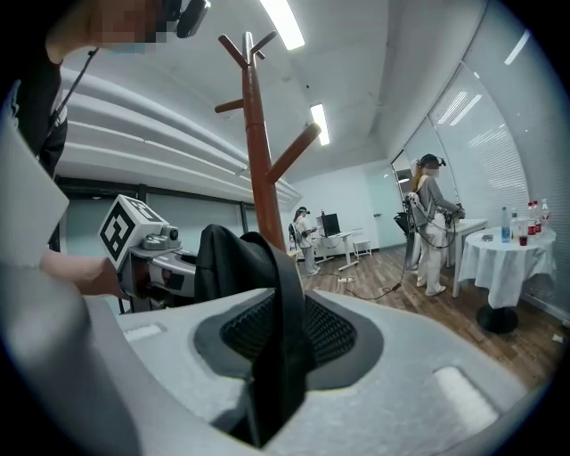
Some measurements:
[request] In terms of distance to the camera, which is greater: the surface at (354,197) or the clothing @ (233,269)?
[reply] The surface at (354,197)
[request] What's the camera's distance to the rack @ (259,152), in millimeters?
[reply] Roughly 171 millimeters
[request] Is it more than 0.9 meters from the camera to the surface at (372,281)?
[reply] Yep
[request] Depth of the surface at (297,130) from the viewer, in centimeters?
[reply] Roughly 287.1 centimeters
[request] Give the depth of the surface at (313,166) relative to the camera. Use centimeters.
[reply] Roughly 406.5 centimeters
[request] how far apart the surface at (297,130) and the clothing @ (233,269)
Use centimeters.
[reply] Roughly 364.1 centimeters
